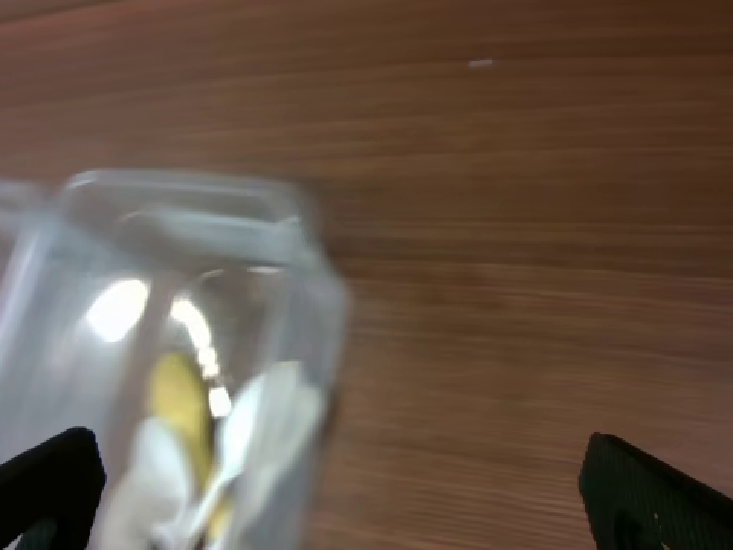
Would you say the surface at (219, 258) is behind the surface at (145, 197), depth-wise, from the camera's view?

yes

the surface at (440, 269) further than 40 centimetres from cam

no

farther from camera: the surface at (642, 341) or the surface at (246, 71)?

the surface at (246, 71)

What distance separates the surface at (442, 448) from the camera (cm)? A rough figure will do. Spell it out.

twenty-five centimetres

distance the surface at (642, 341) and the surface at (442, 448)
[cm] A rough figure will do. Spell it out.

eleven centimetres

